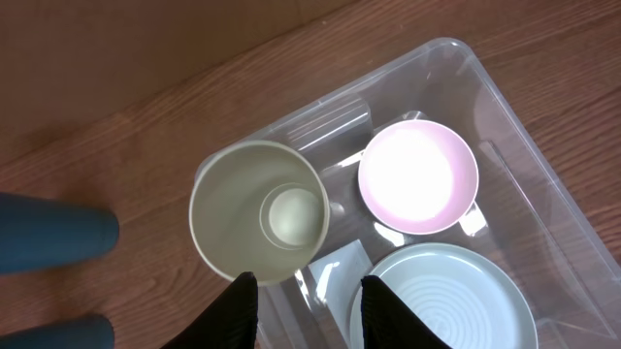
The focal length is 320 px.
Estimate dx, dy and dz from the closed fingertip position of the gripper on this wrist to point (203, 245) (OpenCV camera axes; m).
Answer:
(-0.073, 0.014, 0.119)

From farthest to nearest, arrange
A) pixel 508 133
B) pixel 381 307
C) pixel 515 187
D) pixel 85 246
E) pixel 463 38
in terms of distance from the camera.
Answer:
1. pixel 463 38
2. pixel 85 246
3. pixel 515 187
4. pixel 508 133
5. pixel 381 307

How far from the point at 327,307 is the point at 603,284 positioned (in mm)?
263

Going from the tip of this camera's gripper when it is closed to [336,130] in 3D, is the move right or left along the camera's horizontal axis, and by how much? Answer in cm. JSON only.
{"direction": "right", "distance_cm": 2.6}

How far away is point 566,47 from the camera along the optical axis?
395 mm

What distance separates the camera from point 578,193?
0.365 meters

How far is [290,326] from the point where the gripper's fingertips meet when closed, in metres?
0.300

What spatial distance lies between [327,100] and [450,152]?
0.144 m

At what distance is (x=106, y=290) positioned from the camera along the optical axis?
432 millimetres

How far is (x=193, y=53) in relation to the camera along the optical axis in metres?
0.422

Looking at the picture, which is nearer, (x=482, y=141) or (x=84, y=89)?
(x=482, y=141)

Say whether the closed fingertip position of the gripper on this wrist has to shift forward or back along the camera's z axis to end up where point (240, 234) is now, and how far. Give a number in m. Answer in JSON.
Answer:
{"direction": "forward", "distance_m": 0.182}

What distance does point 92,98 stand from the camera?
42.8 centimetres

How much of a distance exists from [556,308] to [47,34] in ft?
1.953

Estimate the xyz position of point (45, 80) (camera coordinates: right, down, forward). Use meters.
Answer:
(-0.317, -0.113, 0.370)

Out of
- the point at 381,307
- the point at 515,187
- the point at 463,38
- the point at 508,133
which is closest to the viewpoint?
the point at 381,307

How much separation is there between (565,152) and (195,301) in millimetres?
498

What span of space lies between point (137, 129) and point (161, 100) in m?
0.056

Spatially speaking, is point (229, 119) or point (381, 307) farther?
point (229, 119)

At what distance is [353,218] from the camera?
39.8 cm

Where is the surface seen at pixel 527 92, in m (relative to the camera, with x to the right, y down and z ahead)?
(0.271, -0.105, 0.393)

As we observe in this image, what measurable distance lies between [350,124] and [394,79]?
0.063 meters

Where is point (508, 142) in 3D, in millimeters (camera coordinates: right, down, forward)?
(173, -29, 275)

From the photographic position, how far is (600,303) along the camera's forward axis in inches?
10.24

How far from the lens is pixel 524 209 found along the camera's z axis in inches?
11.74

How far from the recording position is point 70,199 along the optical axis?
0.464 m

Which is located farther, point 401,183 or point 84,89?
point 84,89
